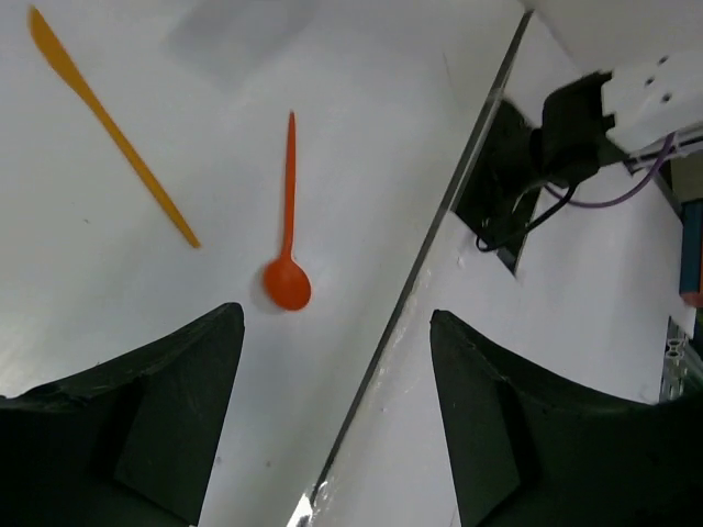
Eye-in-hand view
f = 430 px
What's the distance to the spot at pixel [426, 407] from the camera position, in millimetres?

Looks like 406 mm.

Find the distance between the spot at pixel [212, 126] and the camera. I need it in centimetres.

Maybe 33.8 cm.

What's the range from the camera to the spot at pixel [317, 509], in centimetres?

33.3 cm or so.

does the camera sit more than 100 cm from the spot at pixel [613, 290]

nope

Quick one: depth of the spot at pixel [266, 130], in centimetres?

It's about 36.4 cm away.

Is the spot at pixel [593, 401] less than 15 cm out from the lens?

yep

